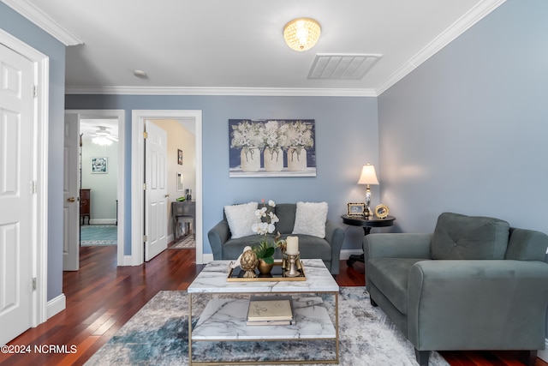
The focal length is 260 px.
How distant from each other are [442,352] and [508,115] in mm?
1655

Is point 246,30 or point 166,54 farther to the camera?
point 166,54

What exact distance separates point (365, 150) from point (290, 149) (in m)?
1.09

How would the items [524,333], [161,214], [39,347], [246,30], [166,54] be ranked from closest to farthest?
[524,333] → [39,347] → [246,30] → [166,54] → [161,214]

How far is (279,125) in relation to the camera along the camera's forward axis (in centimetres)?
371

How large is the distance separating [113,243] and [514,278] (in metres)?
5.66

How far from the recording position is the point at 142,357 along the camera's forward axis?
164 cm

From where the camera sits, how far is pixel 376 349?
1.71 metres

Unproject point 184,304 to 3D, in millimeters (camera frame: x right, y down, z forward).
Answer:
(-801, 1089, 2357)

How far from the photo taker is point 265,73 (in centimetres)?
316

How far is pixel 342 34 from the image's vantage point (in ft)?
7.72

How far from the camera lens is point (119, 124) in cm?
358

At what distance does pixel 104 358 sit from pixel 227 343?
743 mm

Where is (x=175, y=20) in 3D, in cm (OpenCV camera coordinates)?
(-80, -132, 214)

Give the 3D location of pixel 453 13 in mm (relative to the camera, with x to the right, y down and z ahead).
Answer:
(1416, -1339, 2078)

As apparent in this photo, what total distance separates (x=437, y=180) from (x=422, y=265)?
4.49 feet

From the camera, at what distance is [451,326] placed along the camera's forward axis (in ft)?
4.92

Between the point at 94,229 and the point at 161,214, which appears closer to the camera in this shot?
the point at 161,214

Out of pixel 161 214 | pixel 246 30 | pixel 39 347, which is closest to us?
pixel 39 347

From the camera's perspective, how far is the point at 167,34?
235 centimetres

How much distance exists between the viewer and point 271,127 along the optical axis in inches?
146

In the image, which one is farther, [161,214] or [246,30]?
[161,214]

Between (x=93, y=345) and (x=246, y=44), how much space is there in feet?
8.84
